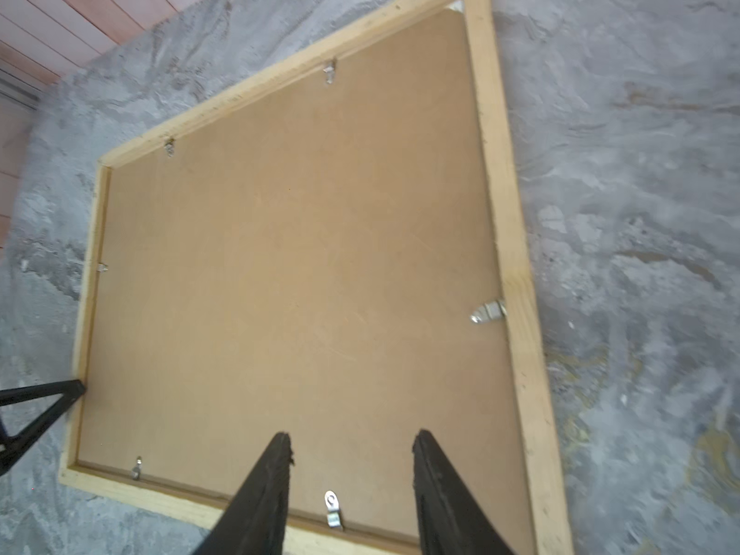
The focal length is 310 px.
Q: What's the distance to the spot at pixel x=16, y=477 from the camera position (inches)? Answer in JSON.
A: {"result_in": 14.2}
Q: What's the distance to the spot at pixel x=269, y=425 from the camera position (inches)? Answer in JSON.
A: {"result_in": 8.6}
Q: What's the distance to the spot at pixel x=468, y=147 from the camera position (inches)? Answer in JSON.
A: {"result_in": 7.7}
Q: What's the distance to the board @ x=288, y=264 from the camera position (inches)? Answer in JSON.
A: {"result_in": 9.2}
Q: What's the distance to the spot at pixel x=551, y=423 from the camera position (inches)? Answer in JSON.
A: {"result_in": 6.0}
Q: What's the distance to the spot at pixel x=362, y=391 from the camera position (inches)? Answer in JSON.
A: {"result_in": 7.8}
